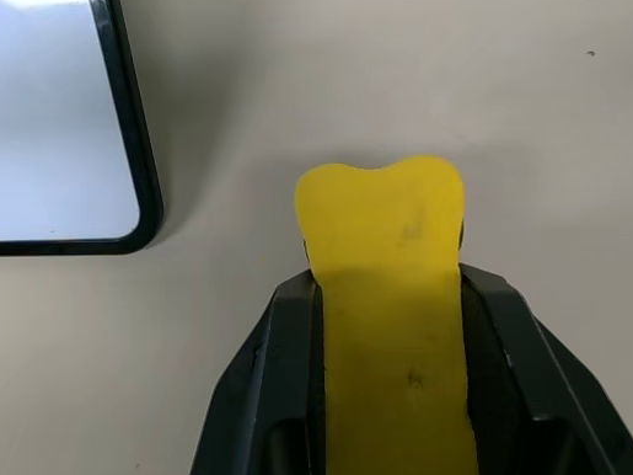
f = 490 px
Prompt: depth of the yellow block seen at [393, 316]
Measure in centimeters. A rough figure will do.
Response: 9 centimeters, roughly.

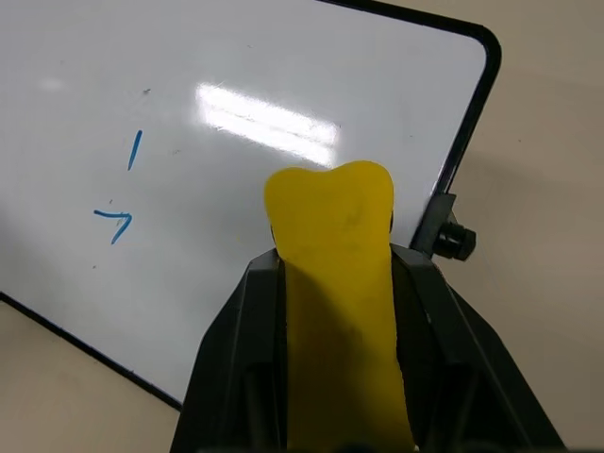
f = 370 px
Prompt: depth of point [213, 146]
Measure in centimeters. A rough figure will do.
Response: 14 centimeters, roughly.

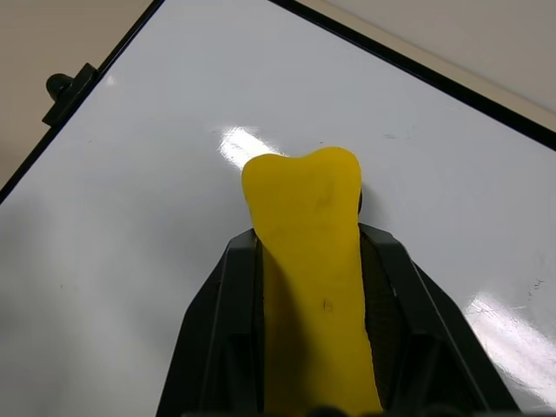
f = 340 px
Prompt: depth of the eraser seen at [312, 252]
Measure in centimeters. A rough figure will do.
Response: 9 centimeters, roughly.

